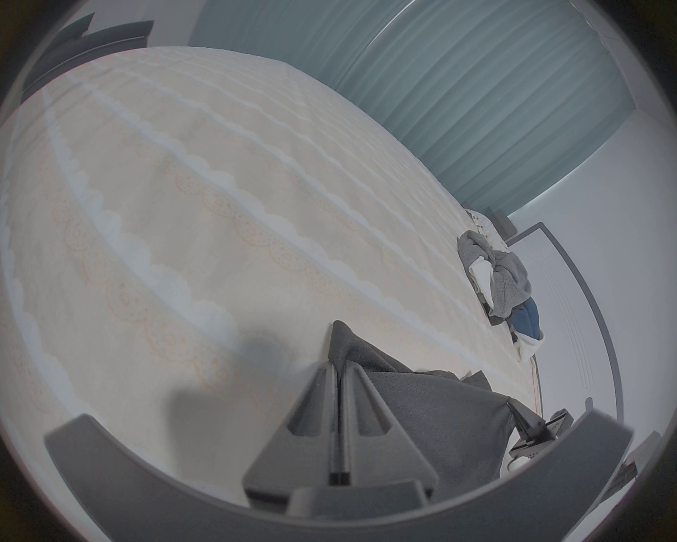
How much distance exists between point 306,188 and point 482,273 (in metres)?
0.38

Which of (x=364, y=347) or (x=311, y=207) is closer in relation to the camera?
(x=364, y=347)

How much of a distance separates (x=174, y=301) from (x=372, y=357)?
0.367 feet

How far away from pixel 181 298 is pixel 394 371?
0.13 metres

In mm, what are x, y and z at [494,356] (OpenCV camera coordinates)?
(298, 162, 263)

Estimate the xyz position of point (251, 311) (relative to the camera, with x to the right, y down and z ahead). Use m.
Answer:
(-0.045, 0.021, 0.089)

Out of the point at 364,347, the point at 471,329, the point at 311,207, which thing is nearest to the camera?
the point at 364,347

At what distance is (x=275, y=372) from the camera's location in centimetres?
8.1

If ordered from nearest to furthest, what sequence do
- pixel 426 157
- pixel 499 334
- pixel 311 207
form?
1. pixel 311 207
2. pixel 499 334
3. pixel 426 157

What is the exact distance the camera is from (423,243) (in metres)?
0.26

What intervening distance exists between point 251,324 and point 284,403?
4.3 cm

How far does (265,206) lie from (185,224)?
0.06 meters

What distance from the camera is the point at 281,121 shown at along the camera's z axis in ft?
0.67

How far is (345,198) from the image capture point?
7.56 inches

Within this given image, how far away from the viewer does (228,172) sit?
11.8 cm

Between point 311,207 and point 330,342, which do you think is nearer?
point 330,342

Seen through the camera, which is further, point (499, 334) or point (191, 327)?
point (499, 334)

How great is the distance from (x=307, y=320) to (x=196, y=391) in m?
0.07

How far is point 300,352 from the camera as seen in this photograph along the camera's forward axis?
9.3 centimetres

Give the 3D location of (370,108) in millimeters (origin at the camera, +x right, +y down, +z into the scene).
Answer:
(227, -1134, 1008)

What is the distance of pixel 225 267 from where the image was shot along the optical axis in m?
0.09

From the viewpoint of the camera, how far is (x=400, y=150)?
0.67m

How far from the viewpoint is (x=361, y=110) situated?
0.77m
